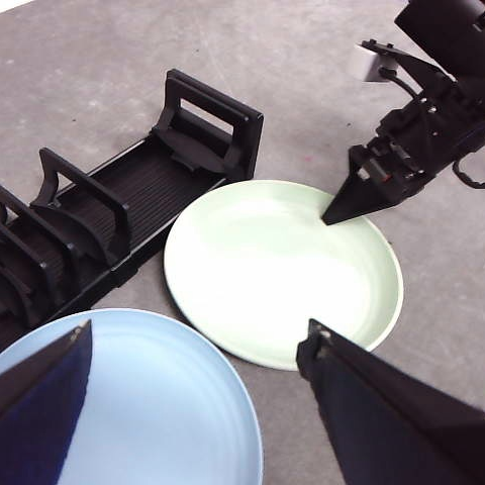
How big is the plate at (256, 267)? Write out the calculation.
Real size ≈ 19.8 cm
Edges: (184, 210), (381, 340)
Size in the image = √((381 - 184)² + (340 - 210)²) = 236 px
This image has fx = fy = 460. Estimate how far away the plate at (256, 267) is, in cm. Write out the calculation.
Depth = focal length · real size / size in the image = 460 · 19.8 / 236 = 38.6 cm
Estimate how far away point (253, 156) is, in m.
0.456
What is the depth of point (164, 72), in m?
0.601
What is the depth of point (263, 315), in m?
0.376
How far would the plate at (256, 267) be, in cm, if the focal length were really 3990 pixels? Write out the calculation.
Depth = focal length · real size / size in the image = 3990 · 19.8 / 236 = 334.8 cm
